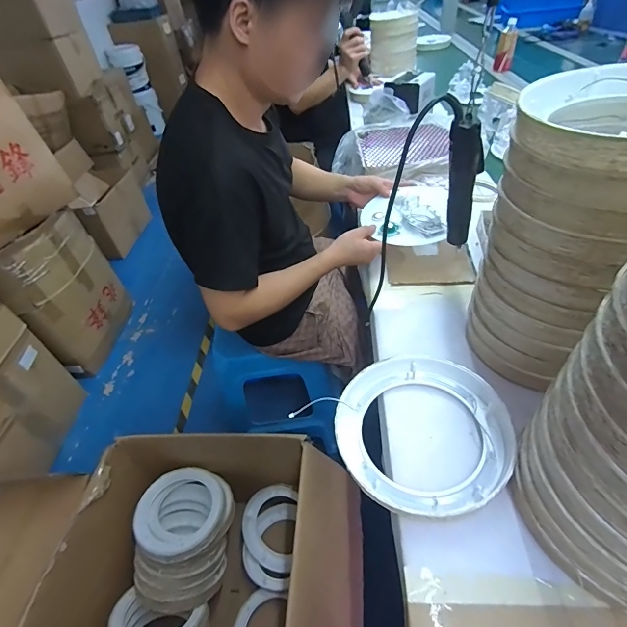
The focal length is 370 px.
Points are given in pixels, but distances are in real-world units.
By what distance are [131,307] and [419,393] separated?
1.888m

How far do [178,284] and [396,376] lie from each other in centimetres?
182.1

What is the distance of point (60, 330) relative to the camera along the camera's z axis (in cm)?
155.0

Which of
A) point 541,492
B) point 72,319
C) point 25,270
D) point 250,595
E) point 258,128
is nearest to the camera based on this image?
point 541,492

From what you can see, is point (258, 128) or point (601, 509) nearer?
point (601, 509)

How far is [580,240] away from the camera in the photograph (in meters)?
0.371

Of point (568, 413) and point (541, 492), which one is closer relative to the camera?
point (568, 413)

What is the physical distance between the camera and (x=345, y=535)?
79.5cm

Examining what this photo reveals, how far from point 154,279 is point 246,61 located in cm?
189.9

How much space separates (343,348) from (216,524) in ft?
1.763

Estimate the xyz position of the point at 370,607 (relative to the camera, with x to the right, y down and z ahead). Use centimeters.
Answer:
(12.2, 62.5, 78.9)

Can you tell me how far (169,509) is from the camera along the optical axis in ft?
3.324

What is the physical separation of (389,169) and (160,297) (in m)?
1.571

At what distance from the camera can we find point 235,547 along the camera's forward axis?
1.072 m

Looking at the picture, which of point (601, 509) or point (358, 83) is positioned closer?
point (601, 509)

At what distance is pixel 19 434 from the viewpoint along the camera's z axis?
4.169 feet

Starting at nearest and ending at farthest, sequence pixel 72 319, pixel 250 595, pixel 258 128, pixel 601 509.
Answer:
pixel 601 509 → pixel 258 128 → pixel 250 595 → pixel 72 319

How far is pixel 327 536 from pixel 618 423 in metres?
0.646

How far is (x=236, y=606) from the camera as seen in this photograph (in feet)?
3.226

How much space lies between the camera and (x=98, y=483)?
86.1 centimetres

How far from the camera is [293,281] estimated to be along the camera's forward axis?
0.674 metres

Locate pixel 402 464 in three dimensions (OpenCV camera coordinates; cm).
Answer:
(11.5, 19.5, 48.0)

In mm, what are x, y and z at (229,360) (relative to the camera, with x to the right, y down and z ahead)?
(-228, 127, 1006)
